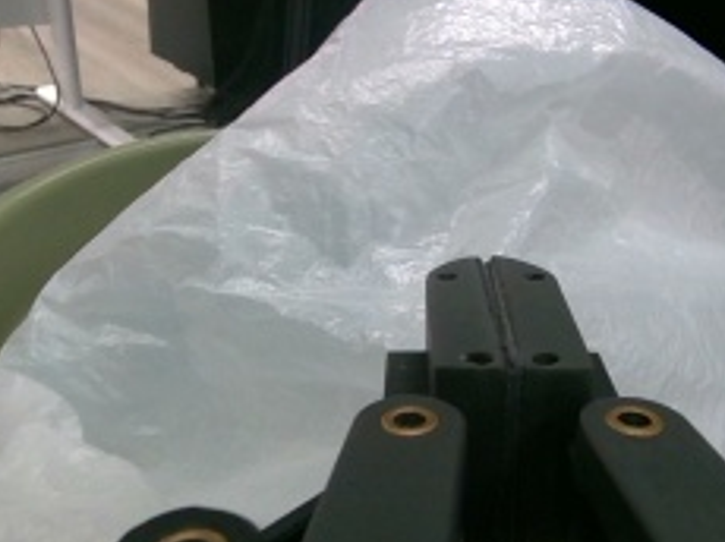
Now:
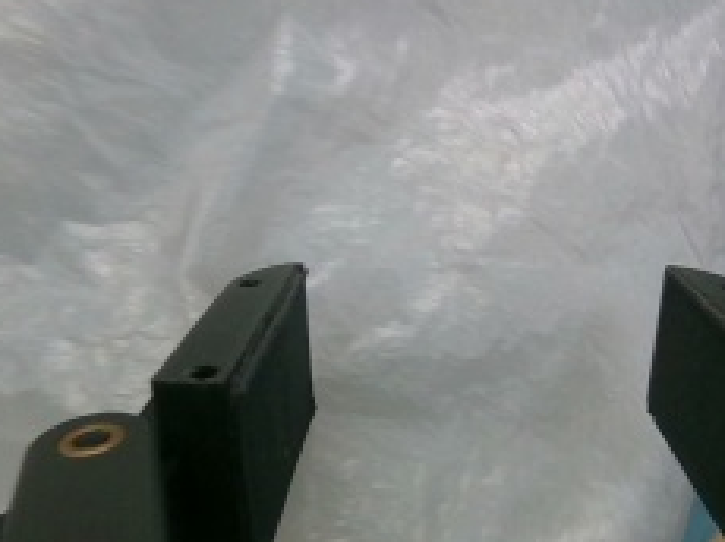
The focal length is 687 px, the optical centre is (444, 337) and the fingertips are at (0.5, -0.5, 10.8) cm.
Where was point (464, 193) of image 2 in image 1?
[654, 286]
